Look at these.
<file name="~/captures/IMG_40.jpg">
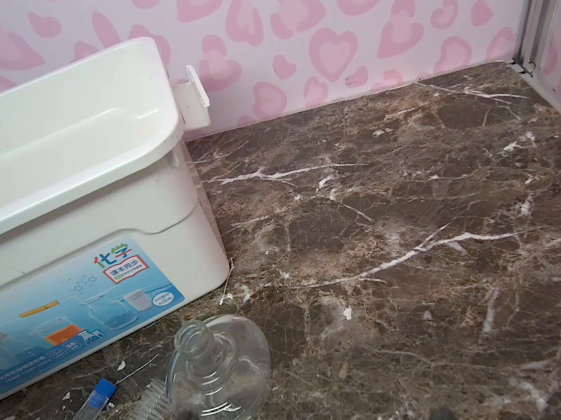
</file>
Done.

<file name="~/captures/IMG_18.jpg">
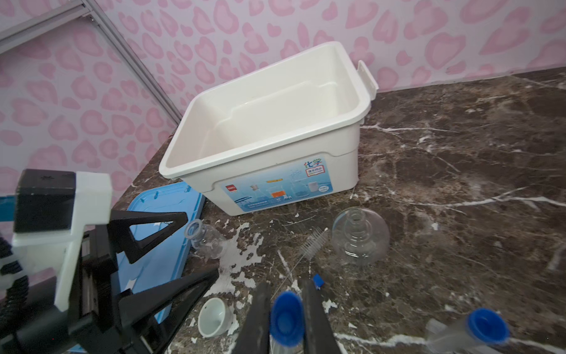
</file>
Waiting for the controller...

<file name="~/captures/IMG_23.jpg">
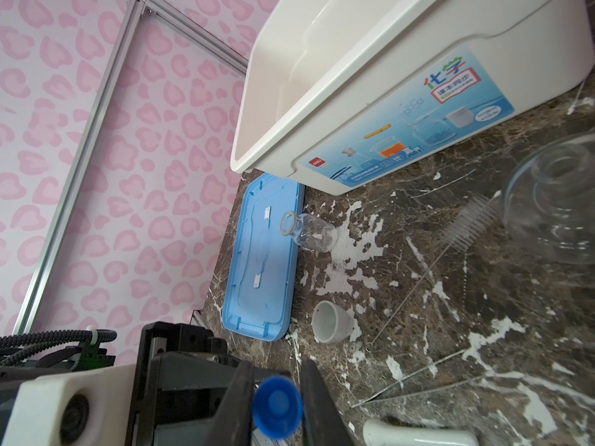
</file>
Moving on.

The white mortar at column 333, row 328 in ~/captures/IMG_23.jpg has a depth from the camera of 32.9 centimetres.
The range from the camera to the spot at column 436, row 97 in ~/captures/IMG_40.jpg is 48.8 centimetres.
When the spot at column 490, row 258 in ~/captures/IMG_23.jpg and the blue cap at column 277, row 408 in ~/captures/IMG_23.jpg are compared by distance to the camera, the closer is the blue cap at column 277, row 408 in ~/captures/IMG_23.jpg.
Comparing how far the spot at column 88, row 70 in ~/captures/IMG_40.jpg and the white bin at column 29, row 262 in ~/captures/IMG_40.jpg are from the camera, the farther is the spot at column 88, row 70 in ~/captures/IMG_40.jpg.
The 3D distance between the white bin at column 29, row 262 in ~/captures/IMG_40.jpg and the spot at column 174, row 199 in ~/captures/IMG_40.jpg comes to 10.4 centimetres.
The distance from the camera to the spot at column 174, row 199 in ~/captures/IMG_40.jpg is 27.5 centimetres.
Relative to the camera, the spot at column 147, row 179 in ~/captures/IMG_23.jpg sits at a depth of 70.9 centimetres.
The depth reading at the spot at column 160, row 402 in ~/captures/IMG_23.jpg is 15.6 centimetres.
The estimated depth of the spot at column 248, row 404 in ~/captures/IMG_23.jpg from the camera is 7.4 centimetres.
